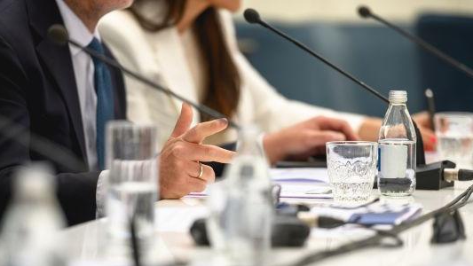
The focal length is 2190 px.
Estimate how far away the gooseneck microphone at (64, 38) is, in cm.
332.6
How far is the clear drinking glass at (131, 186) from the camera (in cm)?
309.1
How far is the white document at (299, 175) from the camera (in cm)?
383.3
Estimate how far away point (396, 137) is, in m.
3.57
